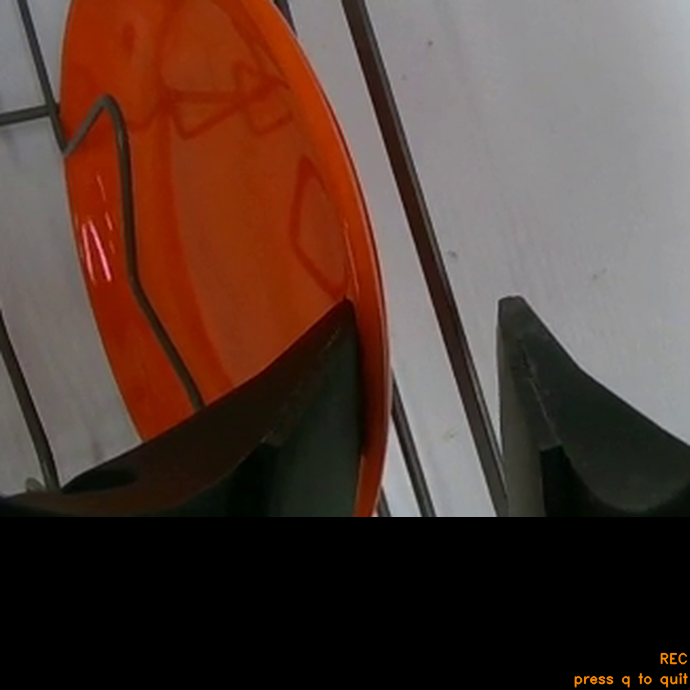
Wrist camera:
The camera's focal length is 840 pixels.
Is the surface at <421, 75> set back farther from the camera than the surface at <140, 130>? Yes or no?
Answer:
Yes.
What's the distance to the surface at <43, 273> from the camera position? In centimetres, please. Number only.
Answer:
26
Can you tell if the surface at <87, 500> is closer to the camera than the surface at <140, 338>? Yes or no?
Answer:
Yes.
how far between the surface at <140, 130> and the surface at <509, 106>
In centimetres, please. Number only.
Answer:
15
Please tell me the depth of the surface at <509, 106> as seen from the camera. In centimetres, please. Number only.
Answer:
30
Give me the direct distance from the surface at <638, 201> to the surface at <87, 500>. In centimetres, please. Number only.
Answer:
28
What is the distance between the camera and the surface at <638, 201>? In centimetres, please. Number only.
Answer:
31
